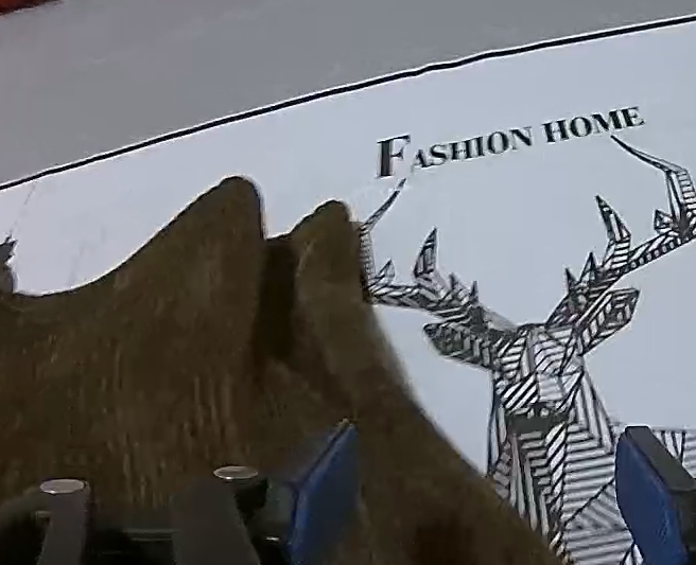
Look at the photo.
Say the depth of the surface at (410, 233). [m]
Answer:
0.336
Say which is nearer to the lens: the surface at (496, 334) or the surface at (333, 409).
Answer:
surface at (333, 409)
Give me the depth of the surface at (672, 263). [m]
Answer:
0.279
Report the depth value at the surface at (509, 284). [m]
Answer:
0.300
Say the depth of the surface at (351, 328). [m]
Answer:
0.271
